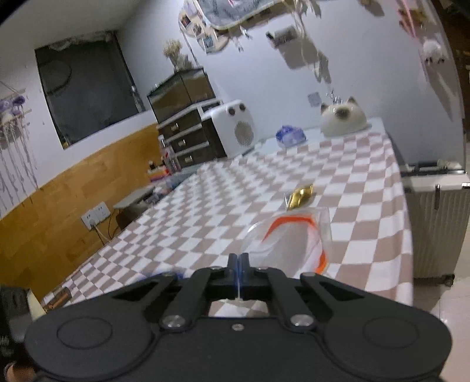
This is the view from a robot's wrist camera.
Prompt: Work out how far the gold wrapper is from the camera's viewpoint.
[A] 987 mm
[B] 366 mm
[C] 601 mm
[D] 1622 mm
Response: B

Prompt: What's the end-to-end length of the gold wrapper?
[A] 362 mm
[B] 192 mm
[C] 102 mm
[D] 54 mm
Response: D

